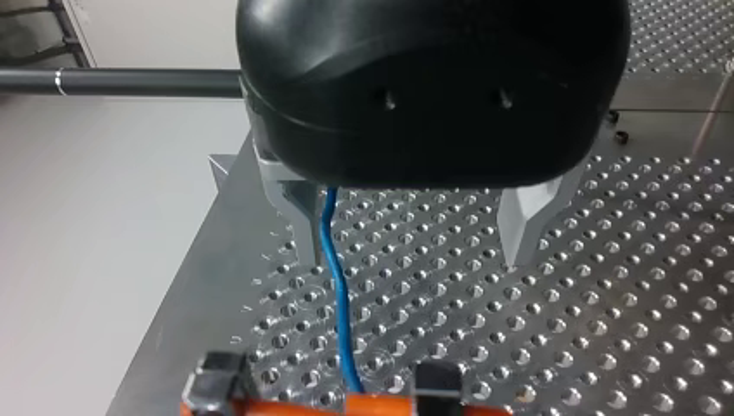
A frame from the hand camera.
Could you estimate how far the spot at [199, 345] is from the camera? 28 cm
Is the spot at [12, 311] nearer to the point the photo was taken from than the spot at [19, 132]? yep
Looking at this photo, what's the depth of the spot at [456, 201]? 35 cm
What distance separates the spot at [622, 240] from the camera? 32 cm
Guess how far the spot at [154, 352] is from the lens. 28 cm
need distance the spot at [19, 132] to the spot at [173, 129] 52 cm
